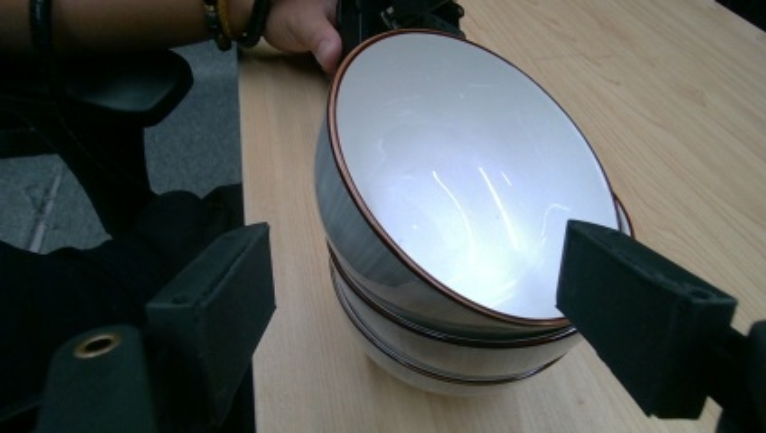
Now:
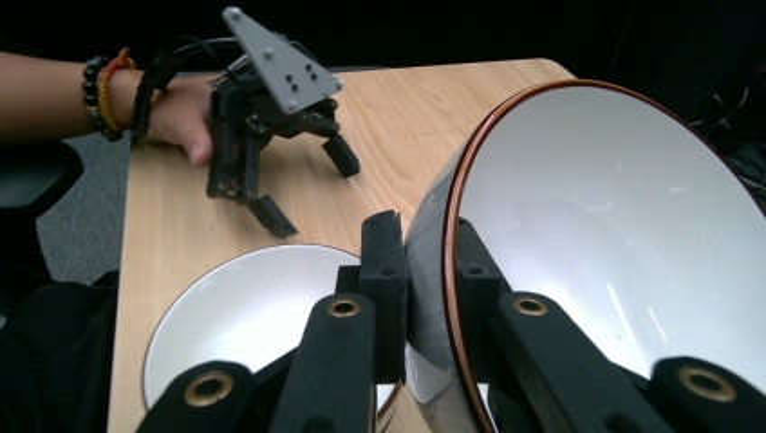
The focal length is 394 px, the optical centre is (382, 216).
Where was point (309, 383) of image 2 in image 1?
on the gripper
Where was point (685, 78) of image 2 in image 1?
out of view
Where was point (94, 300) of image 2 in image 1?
[208, 214]
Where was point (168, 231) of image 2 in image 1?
[286, 142]
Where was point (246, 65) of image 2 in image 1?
out of view
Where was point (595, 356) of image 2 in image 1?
on the gripper
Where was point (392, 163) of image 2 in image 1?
hidden
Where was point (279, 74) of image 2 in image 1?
out of view
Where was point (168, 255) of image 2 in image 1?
[288, 164]
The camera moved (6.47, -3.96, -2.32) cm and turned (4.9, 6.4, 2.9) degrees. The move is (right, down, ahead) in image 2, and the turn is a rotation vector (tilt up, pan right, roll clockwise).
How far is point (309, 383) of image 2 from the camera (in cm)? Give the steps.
In image 1: it moves with the camera, so can't triangulate
Estimated depth ≈ 5.1 cm
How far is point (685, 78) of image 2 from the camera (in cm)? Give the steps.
In image 1: out of view, so can't triangulate
Estimated depth ≈ 134.3 cm
